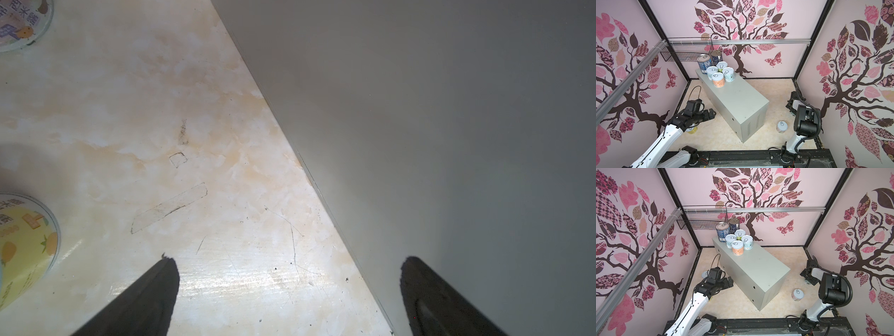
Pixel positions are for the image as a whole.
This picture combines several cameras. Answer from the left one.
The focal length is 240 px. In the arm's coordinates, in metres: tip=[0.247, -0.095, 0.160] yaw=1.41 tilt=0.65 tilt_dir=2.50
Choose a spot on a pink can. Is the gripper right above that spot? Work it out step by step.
Pink can: pixel (6, 9)
Going straight down, the gripper lands at: (233, 208)
Offset right in the picture ≈ -0.158 m
Offset up in the picture ≈ 0.136 m
Picture right, in the arm's axes = (cos(yaw), sin(yaw)) = (cos(1.41), sin(1.41)) = (0.160, 0.987)
Picture up, in the arm's axes = (-sin(yaw), cos(yaw)) = (-0.987, 0.160)
Move = offset right · picture right + offset up · picture up = -0.158 · (0.160, 0.987) + 0.136 · (-0.987, 0.160) = (-0.160, -0.134) m
Goal = tip + move = (0.247, -0.095) + (-0.160, -0.134) = (0.087, -0.229) m
Length of the move = √((-0.160)² + (-0.134)²) = 0.209 m
Lined up (within 0.02 m)? 0.209 ≥ 0.02, so no
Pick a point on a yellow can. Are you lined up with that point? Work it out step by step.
Yellow can: pixel (17, 241)
Going straight down, the gripper lands at: (233, 208)
Offset right in the picture ≈ -0.138 m
Offset up in the picture ≈ -0.004 m
Picture right, in the arm's axes = (cos(yaw), sin(yaw)) = (cos(1.41), sin(1.41)) = (0.160, 0.987)
Picture up, in the arm's axes = (-sin(yaw), cos(yaw)) = (-0.987, 0.160)
Move = offset right · picture right + offset up · picture up = -0.138 · (0.160, 0.987) + (-0.004) · (-0.987, 0.160) = (-0.018, -0.137) m
Goal = tip + move = (0.247, -0.095) + (-0.018, -0.137) = (0.229, -0.232) m
Length of the move = √((-0.018)² + (-0.137)²) = 0.138 m
Lined up (within 0.02 m)? 0.138 ≥ 0.02, so no
